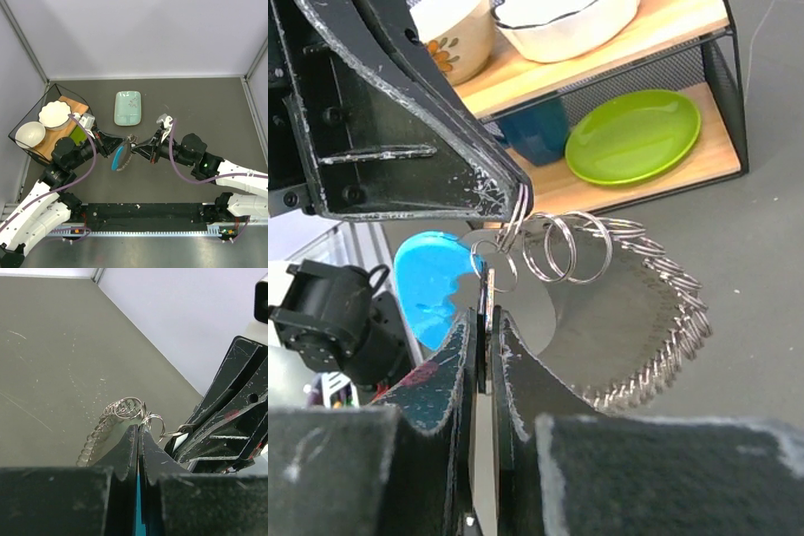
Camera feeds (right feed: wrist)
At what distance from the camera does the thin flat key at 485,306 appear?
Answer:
0.142 m
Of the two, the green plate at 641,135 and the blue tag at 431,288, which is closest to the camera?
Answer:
the blue tag
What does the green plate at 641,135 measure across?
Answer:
0.151 m
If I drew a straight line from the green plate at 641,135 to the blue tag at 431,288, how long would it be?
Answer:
0.421 m
